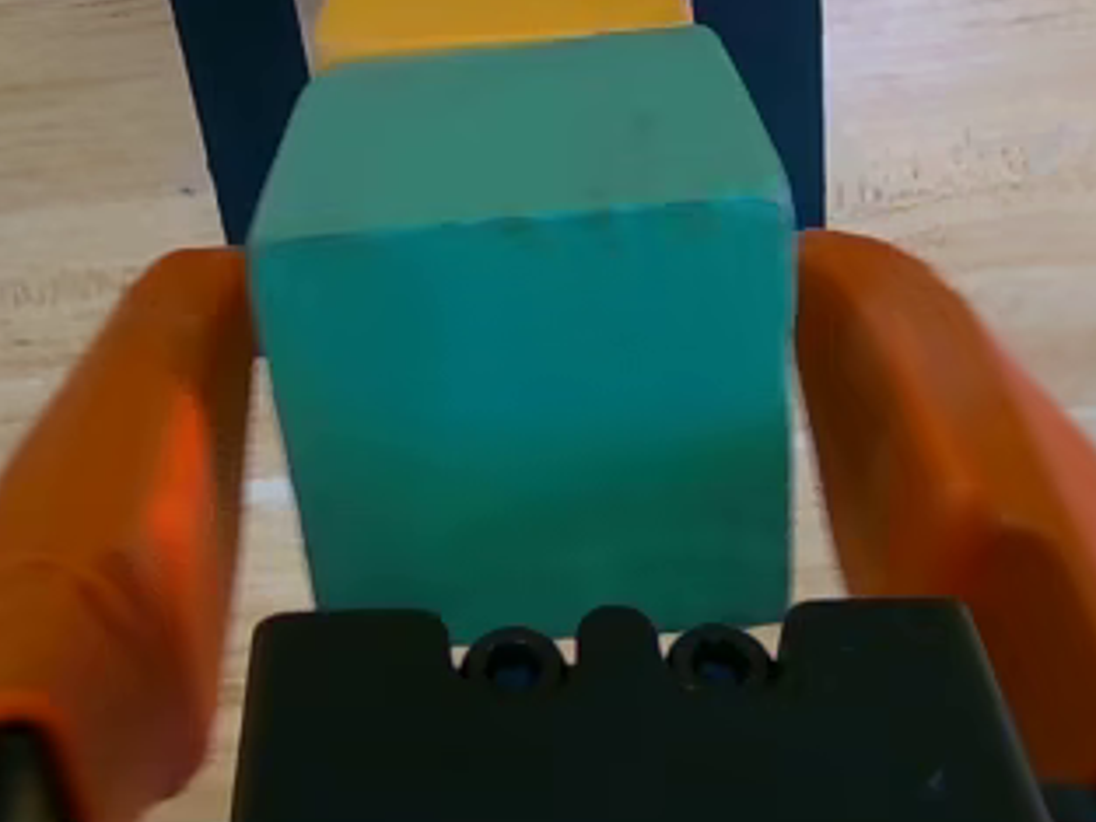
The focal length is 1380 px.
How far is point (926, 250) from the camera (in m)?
0.232
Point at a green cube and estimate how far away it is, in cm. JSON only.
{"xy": [523, 246], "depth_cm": 10.6}
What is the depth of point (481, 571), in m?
0.118
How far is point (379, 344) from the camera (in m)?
0.110
